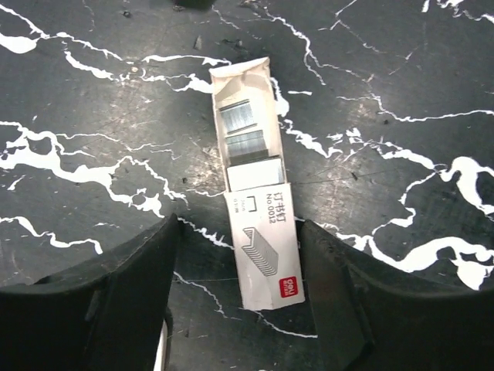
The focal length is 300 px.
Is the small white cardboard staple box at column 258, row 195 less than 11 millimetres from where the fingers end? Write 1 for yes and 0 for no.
0

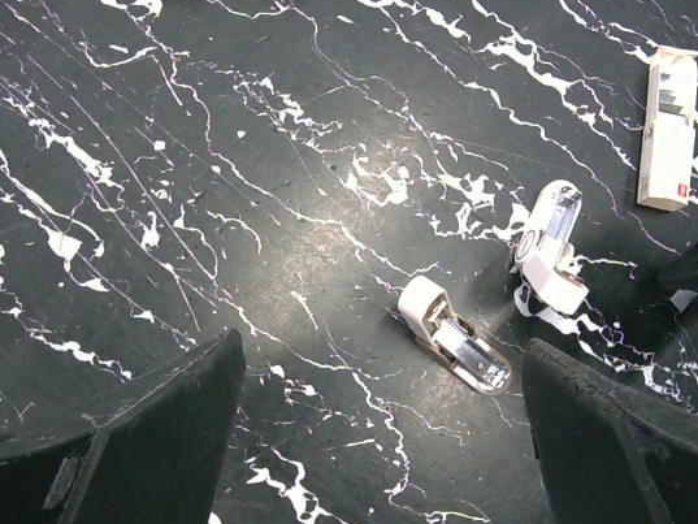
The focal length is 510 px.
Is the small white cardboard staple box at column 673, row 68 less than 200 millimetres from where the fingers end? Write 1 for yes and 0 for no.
0

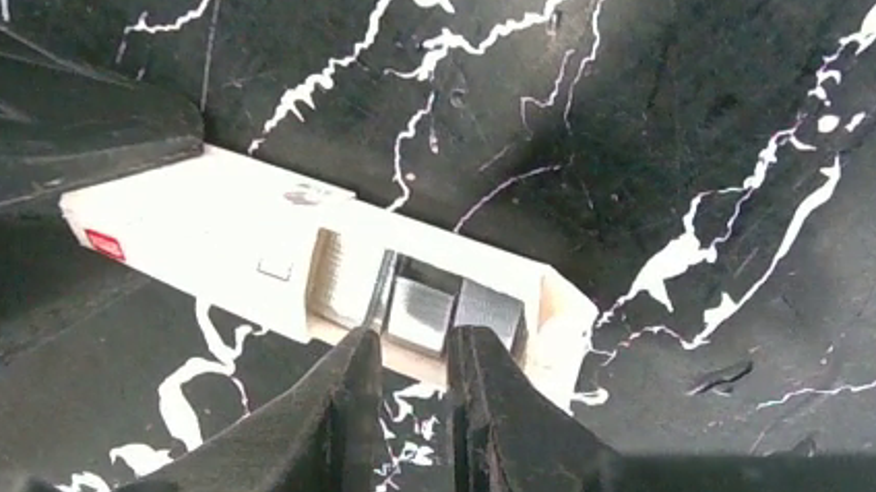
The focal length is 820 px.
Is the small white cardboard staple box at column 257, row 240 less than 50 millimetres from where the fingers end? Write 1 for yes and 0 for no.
1

